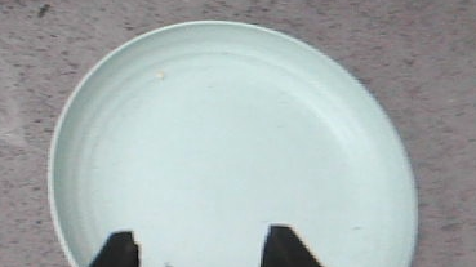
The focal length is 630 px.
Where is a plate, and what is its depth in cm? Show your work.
Position in the image: (212, 133)
Opposite edges: (68, 259), (388, 118)
Span in the image = √((388 - 68)² + (259 - 118)²) = 350 px
Actual span ≈ 20.2 cm
Depth = focal length · actual span / span in the image = 630 · 20.2 / 350 = 36.4 cm
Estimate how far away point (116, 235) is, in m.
0.113
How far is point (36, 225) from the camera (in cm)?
33.9
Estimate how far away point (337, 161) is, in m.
0.385
